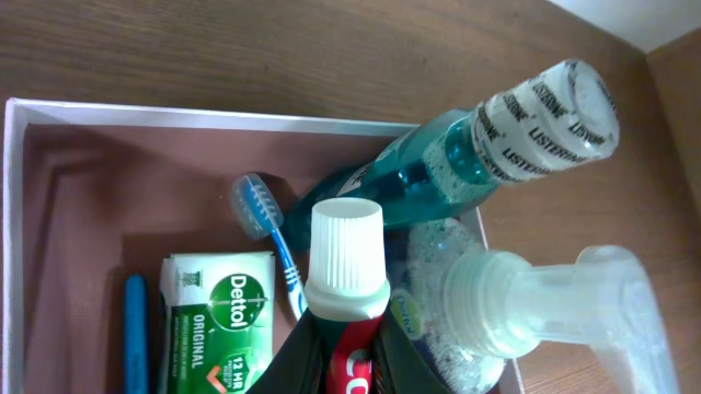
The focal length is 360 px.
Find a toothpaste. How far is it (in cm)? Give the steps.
Location: (346, 288)
Endpoints: (306, 296), (389, 296)
Apparent span = 389 - 306 = 83 px
Physical span ≈ 1.9 cm
Depth = focal length × physical span / apparent span = 360 × 1.9 / 83 = 8.2 cm
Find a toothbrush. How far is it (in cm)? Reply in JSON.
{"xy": [254, 204], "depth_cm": 20.5}
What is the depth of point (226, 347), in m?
0.171
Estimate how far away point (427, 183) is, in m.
0.130
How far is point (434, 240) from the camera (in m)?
0.161
